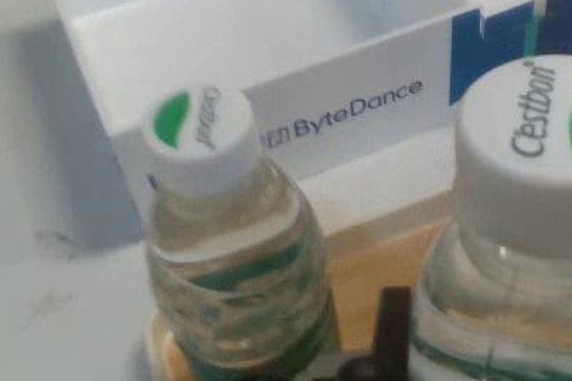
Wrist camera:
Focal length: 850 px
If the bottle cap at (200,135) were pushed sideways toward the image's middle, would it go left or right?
right
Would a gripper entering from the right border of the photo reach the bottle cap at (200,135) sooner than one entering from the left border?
no
